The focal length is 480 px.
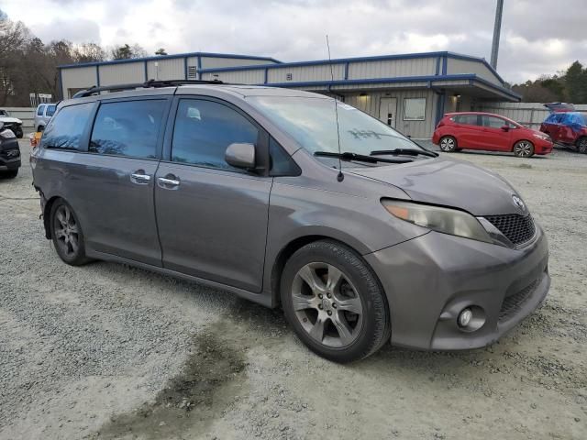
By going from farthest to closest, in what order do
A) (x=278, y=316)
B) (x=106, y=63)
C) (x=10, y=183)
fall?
(x=106, y=63) → (x=10, y=183) → (x=278, y=316)

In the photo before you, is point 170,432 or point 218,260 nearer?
point 170,432

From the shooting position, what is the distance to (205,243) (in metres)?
3.58

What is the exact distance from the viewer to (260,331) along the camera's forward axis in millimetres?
3559

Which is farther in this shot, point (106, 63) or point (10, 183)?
point (106, 63)

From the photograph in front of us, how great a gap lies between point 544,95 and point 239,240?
212 feet

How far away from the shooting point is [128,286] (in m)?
4.44

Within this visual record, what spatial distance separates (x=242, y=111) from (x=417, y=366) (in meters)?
2.11

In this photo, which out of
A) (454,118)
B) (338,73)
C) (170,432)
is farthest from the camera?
(338,73)

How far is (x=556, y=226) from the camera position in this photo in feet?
21.4

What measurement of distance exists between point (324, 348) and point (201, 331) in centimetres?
99

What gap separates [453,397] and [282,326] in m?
1.34

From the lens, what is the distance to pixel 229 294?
14.0 ft

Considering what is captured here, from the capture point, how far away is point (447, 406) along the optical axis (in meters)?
2.67

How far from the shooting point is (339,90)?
2695 centimetres

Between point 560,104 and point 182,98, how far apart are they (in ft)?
85.0

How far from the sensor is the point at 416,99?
25.8 meters

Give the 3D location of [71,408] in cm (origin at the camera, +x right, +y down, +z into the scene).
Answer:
(-121, 103, 265)

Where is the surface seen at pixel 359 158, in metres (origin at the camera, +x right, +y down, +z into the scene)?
(0.45, -0.42, 3.32)

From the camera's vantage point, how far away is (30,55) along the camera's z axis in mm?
56000

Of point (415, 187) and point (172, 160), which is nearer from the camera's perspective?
point (415, 187)

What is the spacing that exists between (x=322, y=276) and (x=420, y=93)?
24.4m

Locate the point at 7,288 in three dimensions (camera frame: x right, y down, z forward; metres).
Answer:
(-2.59, 0.62, 4.39)
